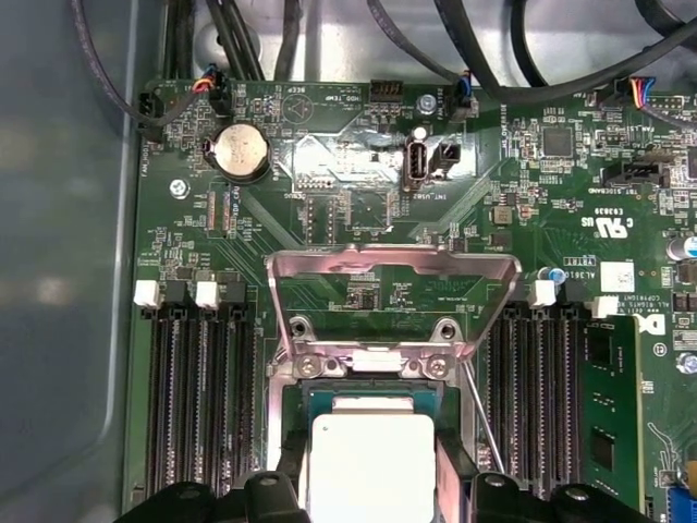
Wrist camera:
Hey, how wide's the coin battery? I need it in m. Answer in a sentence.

To grasp the coin battery, the gripper must open about 0.022 m.

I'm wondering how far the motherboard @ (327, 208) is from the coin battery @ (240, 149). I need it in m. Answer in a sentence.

The estimated distance from the motherboard to the coin battery is 0.039 m.

